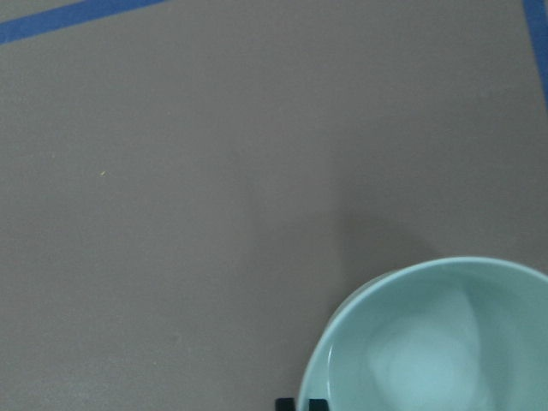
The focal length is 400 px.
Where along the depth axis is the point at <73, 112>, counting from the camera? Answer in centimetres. roughly 19.5 cm
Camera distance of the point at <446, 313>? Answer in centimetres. roughly 18.5 cm
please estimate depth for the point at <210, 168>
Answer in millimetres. roughly 194 mm
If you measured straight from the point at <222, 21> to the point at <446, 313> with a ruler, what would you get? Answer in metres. roughly 0.175 m
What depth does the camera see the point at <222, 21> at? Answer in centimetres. roughly 19.1 cm
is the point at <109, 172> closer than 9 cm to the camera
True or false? false
